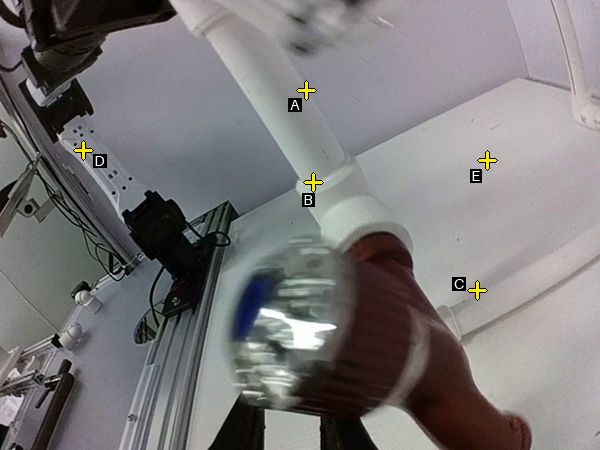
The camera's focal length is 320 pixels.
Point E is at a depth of 389 millimetres.
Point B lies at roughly 148 millimetres from the camera.
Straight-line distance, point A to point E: 369 millimetres.
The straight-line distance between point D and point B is 449 millimetres.
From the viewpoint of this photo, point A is 134 millimetres away.
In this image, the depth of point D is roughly 426 millimetres.
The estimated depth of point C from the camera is 254 millimetres.
